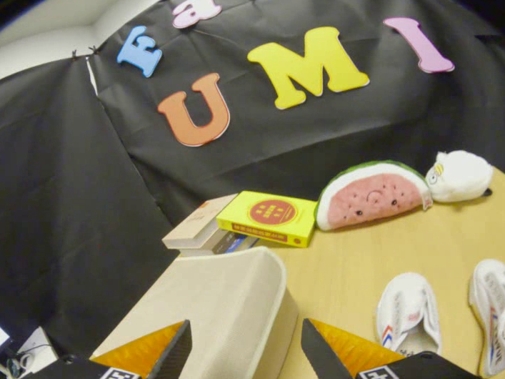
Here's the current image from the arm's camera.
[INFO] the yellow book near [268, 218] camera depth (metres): 0.62
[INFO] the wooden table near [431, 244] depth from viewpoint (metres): 0.37
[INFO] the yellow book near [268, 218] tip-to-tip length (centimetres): 27
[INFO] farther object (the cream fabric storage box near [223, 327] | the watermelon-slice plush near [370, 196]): watermelon-slice plush
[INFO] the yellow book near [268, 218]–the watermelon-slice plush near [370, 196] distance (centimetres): 28
